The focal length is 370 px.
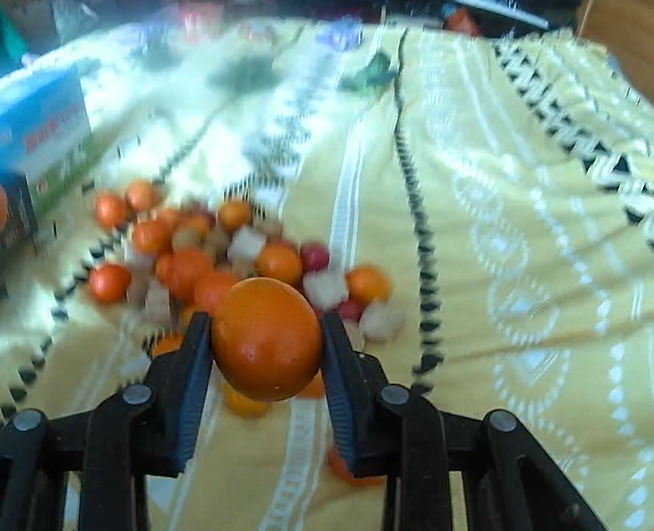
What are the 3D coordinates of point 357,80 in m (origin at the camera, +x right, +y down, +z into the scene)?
(0.070, -0.353, 0.649)

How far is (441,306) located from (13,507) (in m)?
0.315

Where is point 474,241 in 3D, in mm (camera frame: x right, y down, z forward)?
(160, -23, 376)

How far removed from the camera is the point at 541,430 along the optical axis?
0.219m

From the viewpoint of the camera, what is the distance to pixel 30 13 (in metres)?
1.057

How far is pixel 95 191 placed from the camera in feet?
1.254

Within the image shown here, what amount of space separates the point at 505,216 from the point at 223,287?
34.4 cm

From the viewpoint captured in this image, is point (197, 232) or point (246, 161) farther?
point (246, 161)

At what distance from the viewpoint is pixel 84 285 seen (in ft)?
0.936

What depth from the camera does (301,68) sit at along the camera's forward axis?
0.747 metres

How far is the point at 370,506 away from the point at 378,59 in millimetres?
699

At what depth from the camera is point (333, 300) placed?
29.3 cm

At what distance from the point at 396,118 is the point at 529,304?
1.288ft

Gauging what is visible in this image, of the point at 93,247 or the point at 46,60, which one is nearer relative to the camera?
the point at 93,247

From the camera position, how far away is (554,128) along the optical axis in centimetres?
55.8

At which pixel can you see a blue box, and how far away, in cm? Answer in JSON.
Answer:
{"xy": [38, 137], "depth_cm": 31.0}

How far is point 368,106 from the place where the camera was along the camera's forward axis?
60.3cm

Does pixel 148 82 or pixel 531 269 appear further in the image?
pixel 148 82
